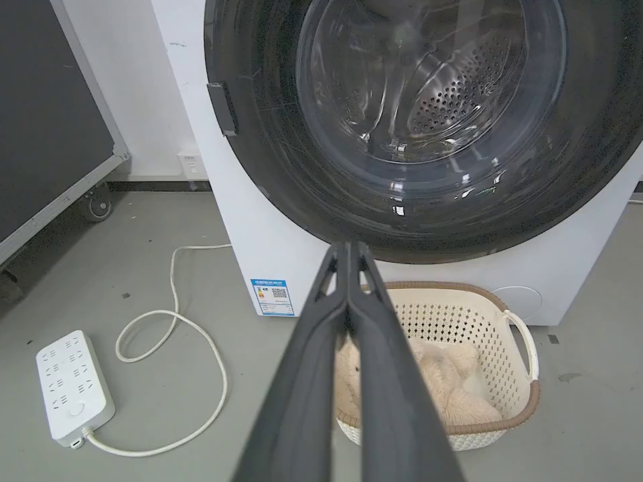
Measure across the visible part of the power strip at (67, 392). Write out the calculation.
True size ≈ 11.3 cm
Opposite edges: (44, 401), (104, 379)
Size in the image = √((104 - 44)² + (401 - 379)²) = 64 px
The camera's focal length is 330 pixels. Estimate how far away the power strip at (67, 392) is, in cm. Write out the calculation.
Distance from the camera = focal length × true size / size in the image = 330 × 11.3 / 64 = 58.3 cm
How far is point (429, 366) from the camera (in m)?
0.496
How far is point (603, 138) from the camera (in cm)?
35.8
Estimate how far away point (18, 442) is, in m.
0.544
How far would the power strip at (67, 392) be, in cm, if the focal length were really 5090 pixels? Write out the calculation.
Distance from the camera = focal length × true size / size in the image = 5090 × 11.3 / 64 = 898.7 cm
